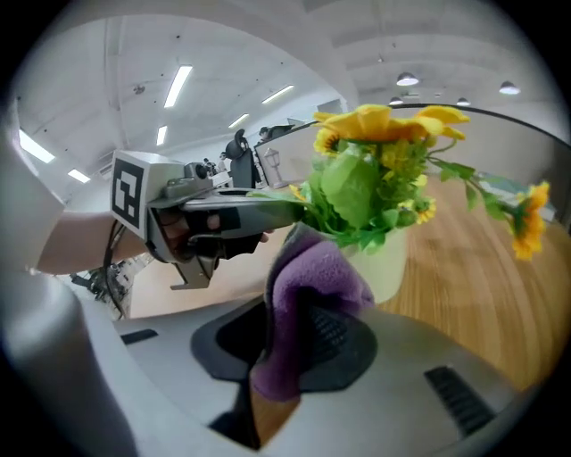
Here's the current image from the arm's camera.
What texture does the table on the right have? woodgrain
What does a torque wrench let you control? how tightly a bolt is turned
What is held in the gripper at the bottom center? a purple cloth
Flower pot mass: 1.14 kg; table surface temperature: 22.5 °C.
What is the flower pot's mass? 1.14 kg
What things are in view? flowers, pot, cloth, grippers, table, ceiling lights
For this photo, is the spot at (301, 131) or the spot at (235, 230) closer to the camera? spot at (235, 230)
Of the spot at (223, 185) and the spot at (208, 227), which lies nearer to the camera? spot at (208, 227)
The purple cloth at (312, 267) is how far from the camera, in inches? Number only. 3
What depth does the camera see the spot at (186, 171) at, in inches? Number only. 5
